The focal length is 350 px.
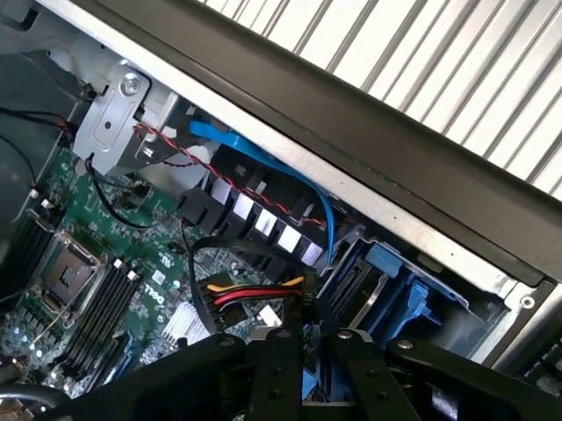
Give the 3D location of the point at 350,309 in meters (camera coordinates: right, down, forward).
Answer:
(0.036, 0.049, 0.177)

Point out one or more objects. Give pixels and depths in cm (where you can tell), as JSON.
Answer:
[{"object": "disk", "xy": [308, 384]}, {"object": "red-yellow-black power plug", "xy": [250, 294], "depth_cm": 15.7}, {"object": "blue data cable", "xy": [263, 162]}]

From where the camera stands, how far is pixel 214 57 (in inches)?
6.97

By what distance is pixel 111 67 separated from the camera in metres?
0.281

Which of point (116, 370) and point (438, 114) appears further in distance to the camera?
point (116, 370)

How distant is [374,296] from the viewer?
0.586 feet

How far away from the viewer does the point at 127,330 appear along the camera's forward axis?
1.212 ft

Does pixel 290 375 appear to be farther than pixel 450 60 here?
No

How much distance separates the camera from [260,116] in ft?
0.561

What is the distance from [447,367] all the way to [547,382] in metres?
0.241

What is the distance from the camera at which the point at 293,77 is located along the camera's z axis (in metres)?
0.166

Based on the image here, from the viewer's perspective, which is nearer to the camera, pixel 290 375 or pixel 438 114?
pixel 290 375

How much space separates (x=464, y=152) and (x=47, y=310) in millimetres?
451

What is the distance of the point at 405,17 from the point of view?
1.049 ft

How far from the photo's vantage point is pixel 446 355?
9.7 centimetres

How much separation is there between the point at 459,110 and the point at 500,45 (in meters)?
0.065

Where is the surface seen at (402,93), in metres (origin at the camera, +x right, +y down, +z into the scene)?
(0.114, -0.113, 0.320)

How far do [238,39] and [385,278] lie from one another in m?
0.145
